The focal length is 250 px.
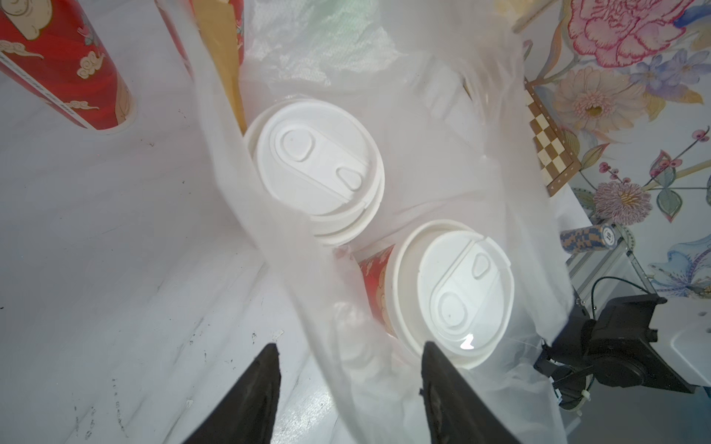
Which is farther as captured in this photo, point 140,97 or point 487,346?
point 140,97

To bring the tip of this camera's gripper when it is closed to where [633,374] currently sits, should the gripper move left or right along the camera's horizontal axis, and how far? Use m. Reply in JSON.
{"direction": "right", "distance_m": 0.301}

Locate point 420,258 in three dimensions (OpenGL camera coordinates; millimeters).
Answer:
(42, -24, -152)

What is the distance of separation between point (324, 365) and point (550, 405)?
355mm

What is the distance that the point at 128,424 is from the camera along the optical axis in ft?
0.731

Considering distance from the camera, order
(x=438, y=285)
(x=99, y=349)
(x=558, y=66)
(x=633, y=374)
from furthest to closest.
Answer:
(x=558, y=66)
(x=633, y=374)
(x=99, y=349)
(x=438, y=285)

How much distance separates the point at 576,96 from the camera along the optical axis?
48.9cm

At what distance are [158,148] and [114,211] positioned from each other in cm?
7.5

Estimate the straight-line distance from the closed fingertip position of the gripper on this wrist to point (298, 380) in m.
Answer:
0.221

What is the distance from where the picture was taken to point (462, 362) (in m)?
0.149

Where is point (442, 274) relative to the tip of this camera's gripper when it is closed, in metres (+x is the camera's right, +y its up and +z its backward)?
(0.055, 0.017, -0.058)

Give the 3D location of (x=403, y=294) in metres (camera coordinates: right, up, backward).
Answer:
(0.031, -0.044, -0.151)

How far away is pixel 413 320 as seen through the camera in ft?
0.480

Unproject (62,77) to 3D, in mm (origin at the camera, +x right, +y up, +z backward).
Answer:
(-227, 102, -195)

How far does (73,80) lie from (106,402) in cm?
26.0

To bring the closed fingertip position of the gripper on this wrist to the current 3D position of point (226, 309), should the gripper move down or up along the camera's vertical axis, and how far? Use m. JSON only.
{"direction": "down", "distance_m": 0.043}

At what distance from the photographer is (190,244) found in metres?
0.269

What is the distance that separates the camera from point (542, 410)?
0.363 metres

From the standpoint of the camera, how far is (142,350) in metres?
0.237

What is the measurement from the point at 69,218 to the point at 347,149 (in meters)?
0.286

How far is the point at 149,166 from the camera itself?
27.3cm

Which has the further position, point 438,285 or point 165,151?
point 165,151

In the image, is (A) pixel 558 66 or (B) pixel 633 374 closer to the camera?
(B) pixel 633 374

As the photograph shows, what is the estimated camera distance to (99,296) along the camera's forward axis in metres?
0.236

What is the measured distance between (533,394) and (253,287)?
0.421m

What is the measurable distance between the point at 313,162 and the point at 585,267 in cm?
55.9

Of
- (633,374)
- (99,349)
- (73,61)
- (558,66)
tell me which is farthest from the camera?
(558,66)
